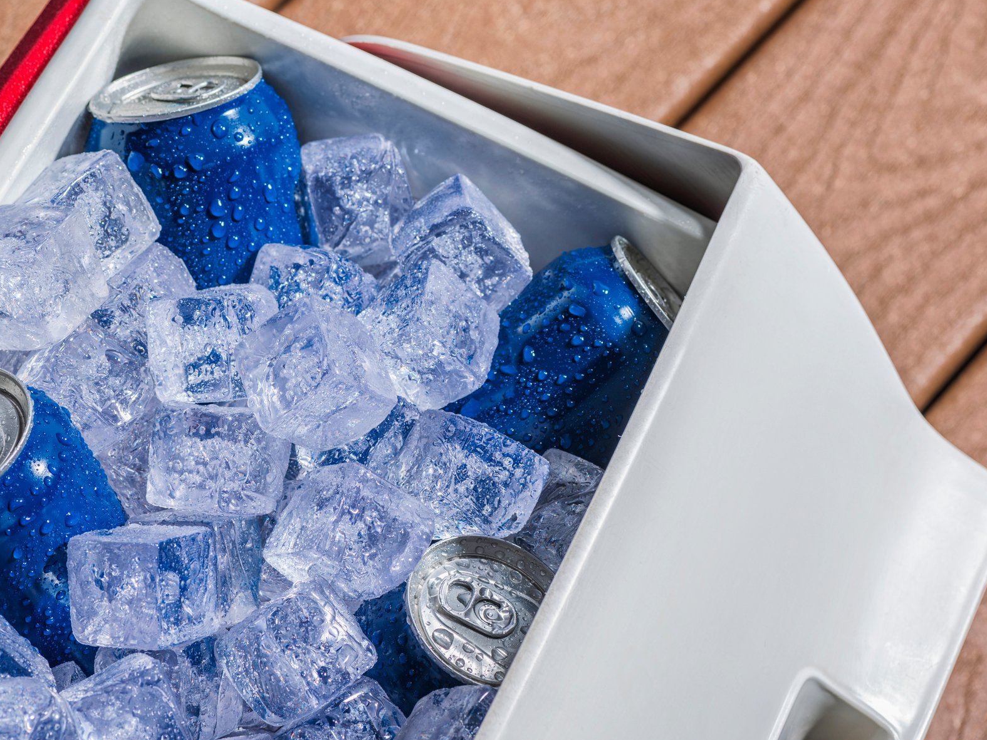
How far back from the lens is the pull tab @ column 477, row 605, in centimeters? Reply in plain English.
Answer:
From the look of it, the pull tab @ column 477, row 605 is 45.4 cm from the camera.
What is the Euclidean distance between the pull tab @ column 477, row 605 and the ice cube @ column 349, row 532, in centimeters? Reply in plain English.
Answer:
The direct distance between the pull tab @ column 477, row 605 and the ice cube @ column 349, row 532 works out to 4.2 cm.
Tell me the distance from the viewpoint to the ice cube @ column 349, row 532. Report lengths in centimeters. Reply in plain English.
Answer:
The depth of the ice cube @ column 349, row 532 is 45.9 cm.
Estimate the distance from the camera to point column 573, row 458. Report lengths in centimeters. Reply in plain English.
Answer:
Point column 573, row 458 lies at roughly 48.8 cm from the camera.
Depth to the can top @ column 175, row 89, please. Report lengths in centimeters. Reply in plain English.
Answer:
The can top @ column 175, row 89 lies at roughly 50.1 cm from the camera.
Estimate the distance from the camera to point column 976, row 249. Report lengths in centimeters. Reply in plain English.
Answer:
Point column 976, row 249 sits 65.5 cm from the camera.
